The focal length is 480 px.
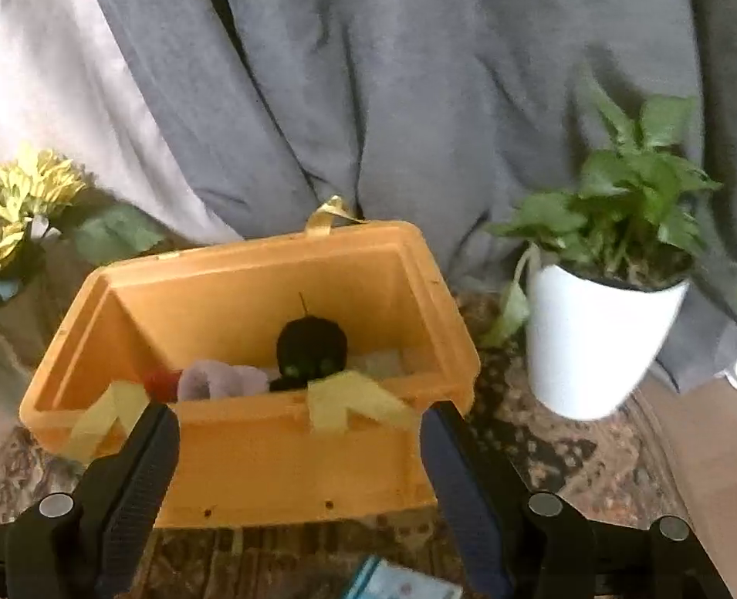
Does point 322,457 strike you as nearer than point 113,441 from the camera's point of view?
No

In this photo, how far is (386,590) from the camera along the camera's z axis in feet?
0.868

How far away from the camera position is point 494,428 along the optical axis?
1.310ft

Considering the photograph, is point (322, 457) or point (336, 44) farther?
point (336, 44)

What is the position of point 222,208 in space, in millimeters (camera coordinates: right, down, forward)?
(-169, -107, 528)

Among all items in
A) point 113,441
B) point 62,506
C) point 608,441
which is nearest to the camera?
point 62,506

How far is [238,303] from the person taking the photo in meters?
0.410

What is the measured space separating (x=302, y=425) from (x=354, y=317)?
18.4 cm

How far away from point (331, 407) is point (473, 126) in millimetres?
283

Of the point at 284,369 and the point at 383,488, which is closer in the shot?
the point at 383,488

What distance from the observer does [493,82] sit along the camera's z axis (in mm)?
434

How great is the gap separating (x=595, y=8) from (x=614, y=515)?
391mm

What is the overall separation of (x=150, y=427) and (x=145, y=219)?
38.2 centimetres

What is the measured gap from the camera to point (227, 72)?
0.345 m

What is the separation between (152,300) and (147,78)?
0.236 metres

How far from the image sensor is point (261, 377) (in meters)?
0.359

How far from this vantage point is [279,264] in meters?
0.397

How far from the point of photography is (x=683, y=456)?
1.131 ft

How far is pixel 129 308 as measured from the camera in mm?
399

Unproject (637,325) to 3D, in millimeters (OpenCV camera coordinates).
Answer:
(199, 20, 309)

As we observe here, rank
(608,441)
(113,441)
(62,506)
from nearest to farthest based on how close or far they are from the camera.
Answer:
(62,506) → (113,441) → (608,441)

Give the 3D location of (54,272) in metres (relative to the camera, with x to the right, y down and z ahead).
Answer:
(-0.294, -0.025, 0.377)

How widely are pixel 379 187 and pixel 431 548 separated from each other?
1.005 ft
